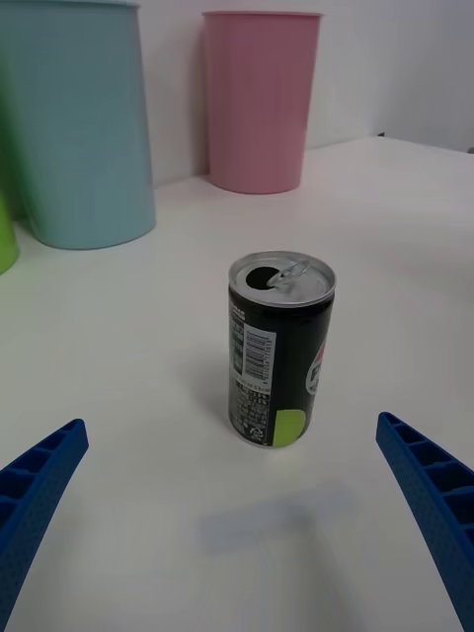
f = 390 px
For someone behind the camera facing the same way, is the light blue bin at [73, 97] on their left-hand side?
(A) yes
(B) no
=> (A) yes
Suppose two grippers wait at opposite side edges of the image. Which one, left or right, has the shorter reach to the light blue bin at [73, 97]?
(A) right
(B) left
=> (B) left
